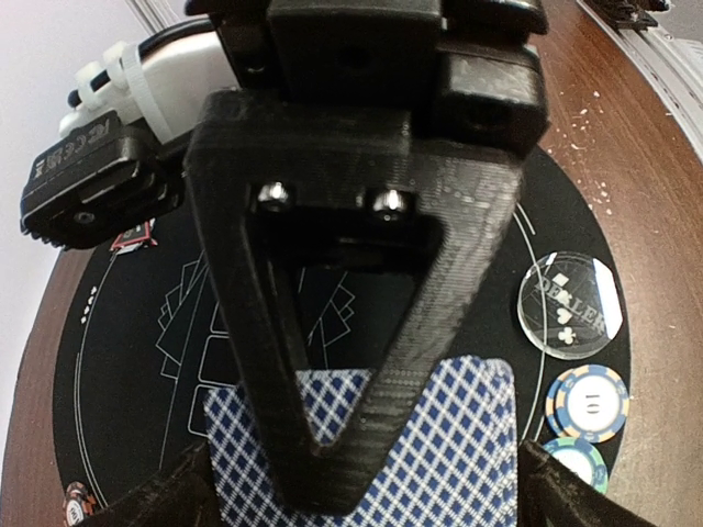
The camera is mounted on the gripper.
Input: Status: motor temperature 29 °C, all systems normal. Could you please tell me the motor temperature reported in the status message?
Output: 29 °C
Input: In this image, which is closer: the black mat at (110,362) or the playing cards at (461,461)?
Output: the playing cards
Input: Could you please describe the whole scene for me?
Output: A black gripper-like device is held over a round black mat with white printed lines, on a brown wooden table. Beneath it is something with a blue and white diamond pattern, like the back of a playing card. A clear dealer button and several poker chips lie on the mat.
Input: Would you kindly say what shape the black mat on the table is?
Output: Round.
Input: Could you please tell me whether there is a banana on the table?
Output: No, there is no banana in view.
